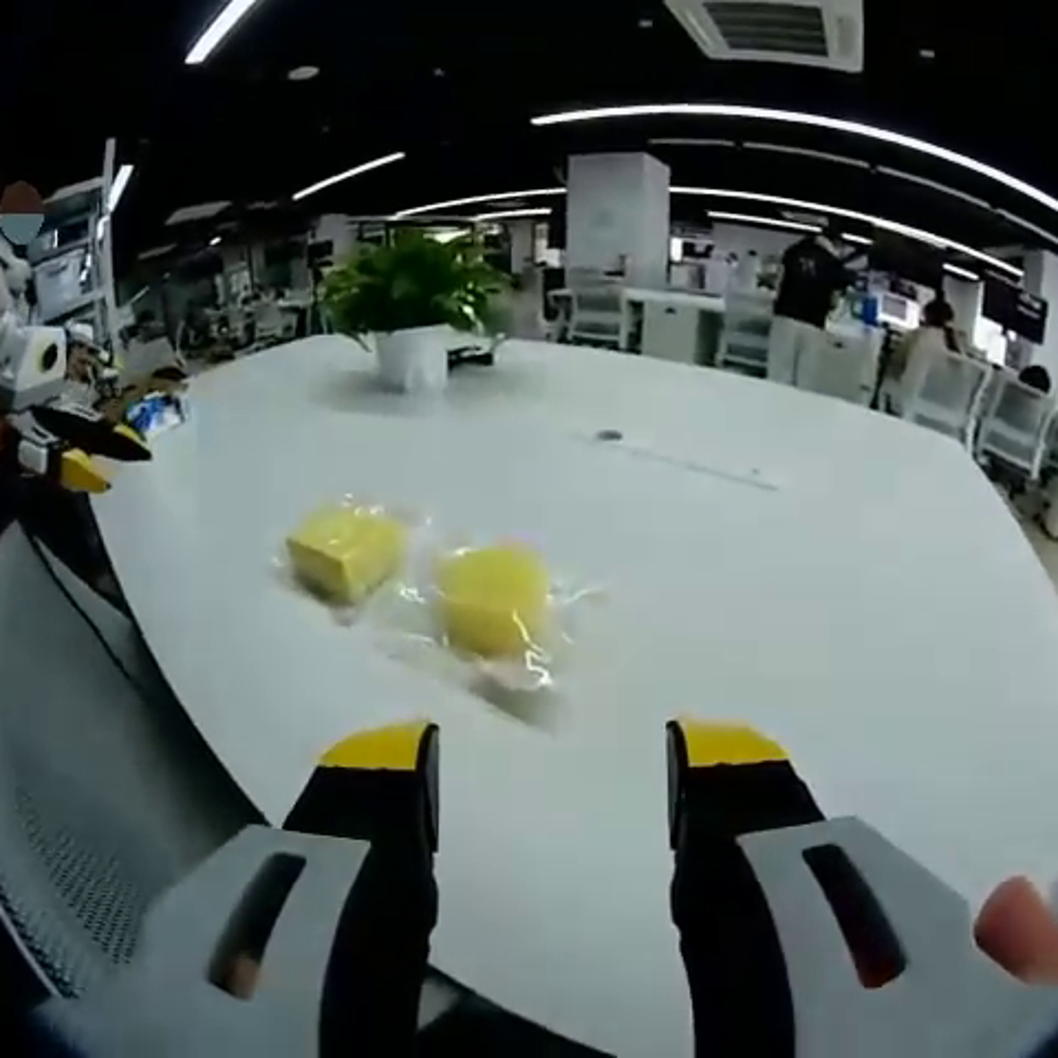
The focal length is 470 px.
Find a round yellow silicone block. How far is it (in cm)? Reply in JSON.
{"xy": [494, 589], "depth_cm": 31.3}
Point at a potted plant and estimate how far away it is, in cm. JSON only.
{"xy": [417, 287], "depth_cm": 73.3}
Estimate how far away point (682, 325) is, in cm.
292.3
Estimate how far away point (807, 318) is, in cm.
223.8
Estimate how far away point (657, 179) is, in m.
4.430
